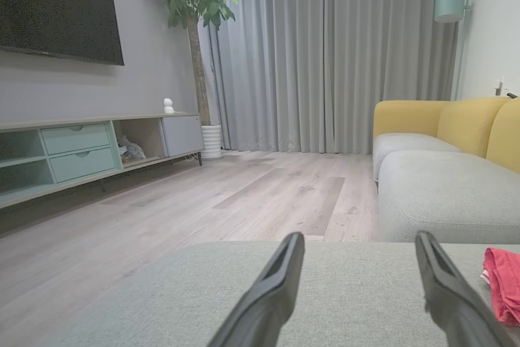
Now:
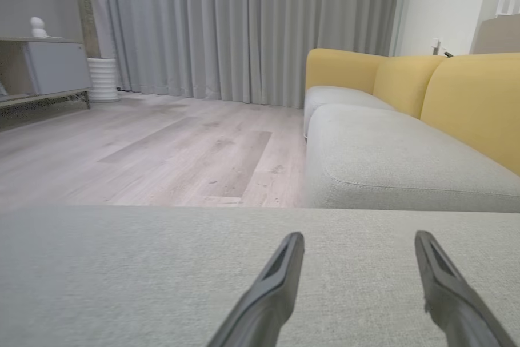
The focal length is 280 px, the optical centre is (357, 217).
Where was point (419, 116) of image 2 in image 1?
[485, 156]
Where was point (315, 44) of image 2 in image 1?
[381, 96]
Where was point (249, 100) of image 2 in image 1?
[324, 150]
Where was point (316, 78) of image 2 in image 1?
[383, 126]
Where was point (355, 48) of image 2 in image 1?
[418, 95]
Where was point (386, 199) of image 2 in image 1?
[457, 234]
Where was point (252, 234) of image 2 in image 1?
[361, 260]
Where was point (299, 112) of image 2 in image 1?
[368, 157]
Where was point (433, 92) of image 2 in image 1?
[498, 132]
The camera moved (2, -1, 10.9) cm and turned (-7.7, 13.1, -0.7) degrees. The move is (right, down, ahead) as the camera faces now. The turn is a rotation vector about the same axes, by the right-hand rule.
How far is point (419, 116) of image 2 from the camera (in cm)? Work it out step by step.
Same point in image 1: (485, 156)
Lens distortion: small
With the camera's turn undone = (485, 156) rotated by (7.7, -13.1, 0.7) degrees = (418, 122)
Shift in y = 122 - 116 = 6 px, too small to triangulate
Depth by eye ≈ 157.6 cm
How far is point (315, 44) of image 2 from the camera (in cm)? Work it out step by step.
Same point in image 1: (381, 96)
Lens distortion: small
With the camera's turn undone = (381, 96) rotated by (7.7, -13.1, 0.7) degrees = (318, 47)
Shift in x = 318 - 315 = 3 px, too small to triangulate
Depth by eye ≈ 305.6 cm
